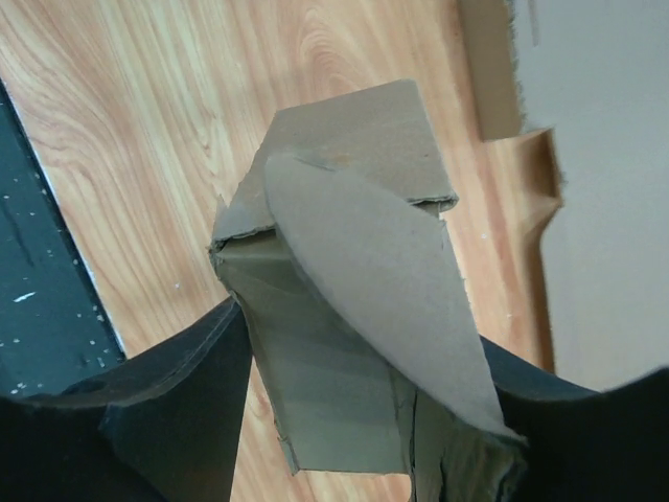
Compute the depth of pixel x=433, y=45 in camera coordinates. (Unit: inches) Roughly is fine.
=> ~12 in
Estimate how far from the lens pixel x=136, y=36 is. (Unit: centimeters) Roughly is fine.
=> ~23 cm
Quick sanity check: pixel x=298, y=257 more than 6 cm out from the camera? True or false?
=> True
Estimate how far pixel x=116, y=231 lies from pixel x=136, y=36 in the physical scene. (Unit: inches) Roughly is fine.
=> ~4 in
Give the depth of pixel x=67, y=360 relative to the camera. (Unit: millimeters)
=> ~229 mm
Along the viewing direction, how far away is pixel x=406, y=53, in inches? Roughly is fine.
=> ~12 in
